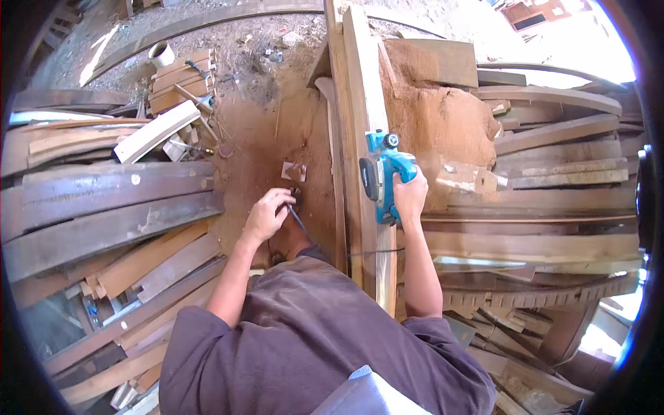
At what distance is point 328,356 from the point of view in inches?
8.22

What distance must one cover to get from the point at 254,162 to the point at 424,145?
1.02 m

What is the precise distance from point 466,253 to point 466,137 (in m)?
0.60

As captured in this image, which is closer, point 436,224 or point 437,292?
point 437,292

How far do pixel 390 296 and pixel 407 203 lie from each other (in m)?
0.38

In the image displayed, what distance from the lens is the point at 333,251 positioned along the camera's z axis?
52.87 inches

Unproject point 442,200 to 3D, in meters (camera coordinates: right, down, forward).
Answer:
(0.622, 0.000, 1.035)

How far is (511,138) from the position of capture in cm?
93.7

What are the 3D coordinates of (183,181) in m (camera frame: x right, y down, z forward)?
(-0.757, -0.102, 0.939)

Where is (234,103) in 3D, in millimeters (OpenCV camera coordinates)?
(-611, -640, 1206)

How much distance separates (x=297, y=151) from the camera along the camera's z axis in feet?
4.38

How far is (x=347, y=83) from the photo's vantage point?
0.72m

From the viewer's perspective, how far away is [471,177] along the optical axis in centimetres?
90.6

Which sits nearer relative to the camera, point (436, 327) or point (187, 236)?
point (436, 327)

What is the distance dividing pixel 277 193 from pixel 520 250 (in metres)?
1.16

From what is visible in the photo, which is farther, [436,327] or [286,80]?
[286,80]

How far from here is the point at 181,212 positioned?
2.849 ft

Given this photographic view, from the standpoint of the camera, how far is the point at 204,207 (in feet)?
3.43

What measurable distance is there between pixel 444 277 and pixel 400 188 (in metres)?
1.03

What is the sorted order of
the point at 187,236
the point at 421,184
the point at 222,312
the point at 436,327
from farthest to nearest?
the point at 187,236
the point at 421,184
the point at 222,312
the point at 436,327

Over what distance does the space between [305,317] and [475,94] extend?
4.754ft

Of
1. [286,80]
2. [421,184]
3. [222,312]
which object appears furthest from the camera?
[286,80]

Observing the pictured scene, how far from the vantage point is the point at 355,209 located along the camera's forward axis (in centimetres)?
74.4
